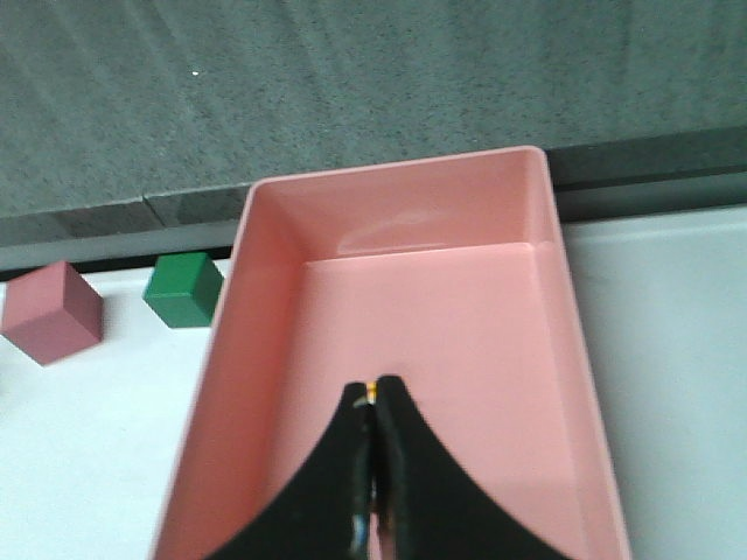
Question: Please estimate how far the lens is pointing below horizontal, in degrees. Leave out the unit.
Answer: 49

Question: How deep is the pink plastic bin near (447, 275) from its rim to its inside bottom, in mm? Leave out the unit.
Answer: 99

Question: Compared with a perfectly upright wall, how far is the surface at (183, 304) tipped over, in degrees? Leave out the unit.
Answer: 4

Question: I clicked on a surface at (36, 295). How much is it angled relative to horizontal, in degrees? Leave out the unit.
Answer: 1

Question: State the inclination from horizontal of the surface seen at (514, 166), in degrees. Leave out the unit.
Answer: 83

